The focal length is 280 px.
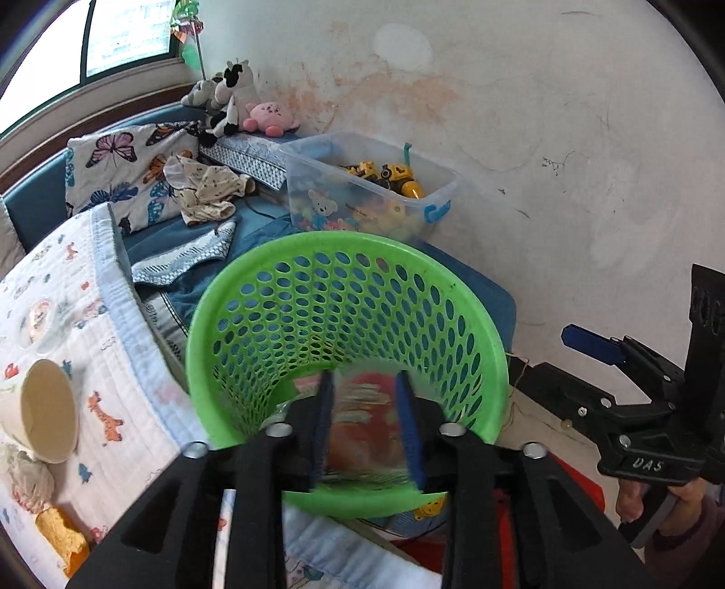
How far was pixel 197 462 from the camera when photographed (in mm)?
60

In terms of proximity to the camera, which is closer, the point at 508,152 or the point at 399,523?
the point at 399,523

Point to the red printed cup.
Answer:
[367,426]

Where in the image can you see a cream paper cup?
(45, 410)

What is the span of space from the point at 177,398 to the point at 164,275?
24.09 inches

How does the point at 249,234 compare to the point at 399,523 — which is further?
the point at 249,234

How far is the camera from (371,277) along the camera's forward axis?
33.0 cm

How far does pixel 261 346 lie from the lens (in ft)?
1.044

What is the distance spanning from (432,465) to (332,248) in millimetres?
260

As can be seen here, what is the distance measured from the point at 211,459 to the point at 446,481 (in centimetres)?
6.8

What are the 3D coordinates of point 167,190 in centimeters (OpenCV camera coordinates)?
(-67.2, -40.9, 73.1)

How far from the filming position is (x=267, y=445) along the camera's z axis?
7.0cm

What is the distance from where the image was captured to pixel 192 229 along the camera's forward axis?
727 millimetres

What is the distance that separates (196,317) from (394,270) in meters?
0.215

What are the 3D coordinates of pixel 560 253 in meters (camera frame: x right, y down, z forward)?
(0.567, -0.158, 0.636)

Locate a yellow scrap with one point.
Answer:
(64, 538)

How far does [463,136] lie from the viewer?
625 mm

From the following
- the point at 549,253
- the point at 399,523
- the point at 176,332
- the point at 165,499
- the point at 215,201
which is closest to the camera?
the point at 165,499

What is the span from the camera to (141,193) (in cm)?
68.2

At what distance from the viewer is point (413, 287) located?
318 millimetres

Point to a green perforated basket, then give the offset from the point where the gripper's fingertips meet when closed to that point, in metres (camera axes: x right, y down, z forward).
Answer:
(471, 317), offset (0.113, -0.025, 0.140)
